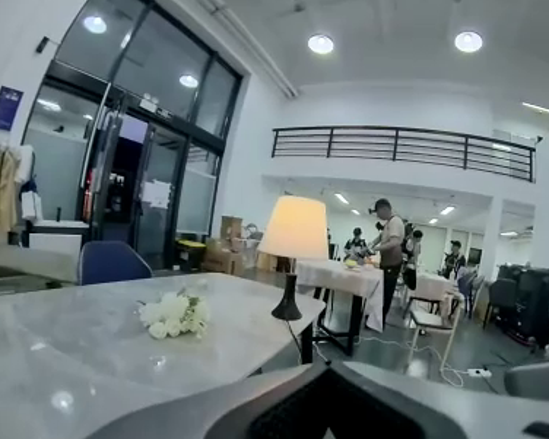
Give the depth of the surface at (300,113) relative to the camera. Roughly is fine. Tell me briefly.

Measured from the camera, the surface at (300,113) is 5.6 metres away.

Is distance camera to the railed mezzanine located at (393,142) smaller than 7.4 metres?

Yes.

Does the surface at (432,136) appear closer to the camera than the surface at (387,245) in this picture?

No.

